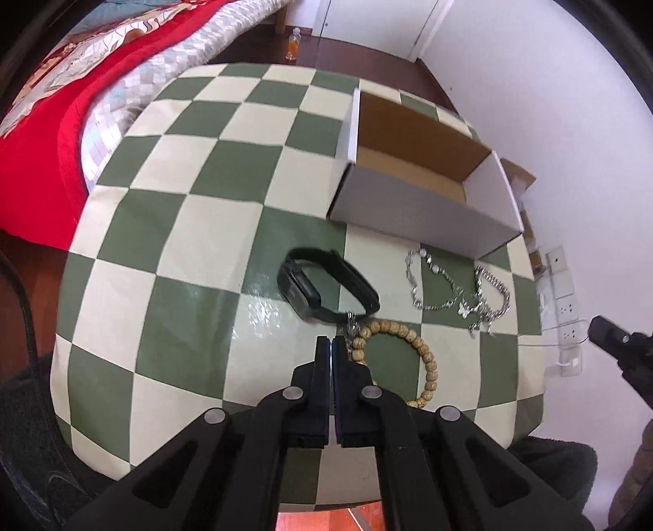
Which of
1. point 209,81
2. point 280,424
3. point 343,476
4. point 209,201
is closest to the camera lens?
point 280,424

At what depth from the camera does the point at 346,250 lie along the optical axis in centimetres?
21.4

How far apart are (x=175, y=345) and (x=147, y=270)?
0.07 metres

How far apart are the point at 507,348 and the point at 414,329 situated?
5.40 inches

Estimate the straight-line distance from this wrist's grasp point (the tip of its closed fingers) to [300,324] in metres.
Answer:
0.06

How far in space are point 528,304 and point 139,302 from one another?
43.1cm

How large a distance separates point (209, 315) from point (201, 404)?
0.225 ft

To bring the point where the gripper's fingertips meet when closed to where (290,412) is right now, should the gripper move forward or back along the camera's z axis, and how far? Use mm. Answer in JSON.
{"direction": "back", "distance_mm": 60}

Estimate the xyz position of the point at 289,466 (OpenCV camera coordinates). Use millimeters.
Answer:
(-29, 141, 146)

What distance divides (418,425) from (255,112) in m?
0.34

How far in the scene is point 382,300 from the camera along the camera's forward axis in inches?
8.15

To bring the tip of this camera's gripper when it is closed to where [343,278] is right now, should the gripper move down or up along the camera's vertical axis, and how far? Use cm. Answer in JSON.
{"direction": "up", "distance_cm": 3.4}

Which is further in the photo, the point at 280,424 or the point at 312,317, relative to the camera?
the point at 312,317

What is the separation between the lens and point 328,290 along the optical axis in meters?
0.20

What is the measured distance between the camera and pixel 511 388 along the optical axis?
209 millimetres

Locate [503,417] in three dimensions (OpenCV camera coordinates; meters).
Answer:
(0.197, 0.157, 0.195)

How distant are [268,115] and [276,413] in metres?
0.31

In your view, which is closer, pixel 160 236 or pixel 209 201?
pixel 160 236

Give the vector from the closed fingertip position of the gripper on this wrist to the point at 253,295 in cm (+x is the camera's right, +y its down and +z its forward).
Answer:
(-5.6, -2.1, 5.4)

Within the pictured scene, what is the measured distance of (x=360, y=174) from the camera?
0.543 feet

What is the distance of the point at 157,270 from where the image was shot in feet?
0.56

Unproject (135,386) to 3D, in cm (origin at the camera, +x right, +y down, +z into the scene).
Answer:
(-14.8, 8.4, 13.7)

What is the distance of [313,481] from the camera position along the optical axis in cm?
14.5

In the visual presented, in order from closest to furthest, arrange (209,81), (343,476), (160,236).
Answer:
(343,476)
(160,236)
(209,81)

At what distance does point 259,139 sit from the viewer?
0.779 ft

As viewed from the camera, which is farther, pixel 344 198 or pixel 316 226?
pixel 316 226

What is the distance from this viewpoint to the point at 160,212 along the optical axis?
7.35 inches
